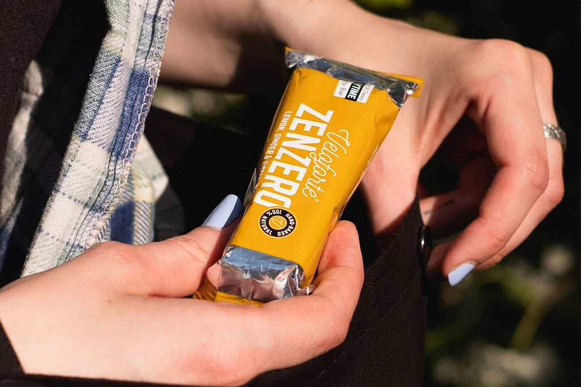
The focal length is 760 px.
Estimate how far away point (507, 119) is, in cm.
35.6
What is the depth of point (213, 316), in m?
0.245
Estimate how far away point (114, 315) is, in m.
0.244
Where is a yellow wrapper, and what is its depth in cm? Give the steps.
Pixel: (306, 175)
Edges: (239, 301), (363, 69)
Size in the image = sqrt((363 - 239)^2 + (301 - 69)^2) = 263 px
Real size: about 10.2 cm
Distance from the camera = focal length * real size / size in the image = 760 * 10.2 / 263 = 29.5 cm
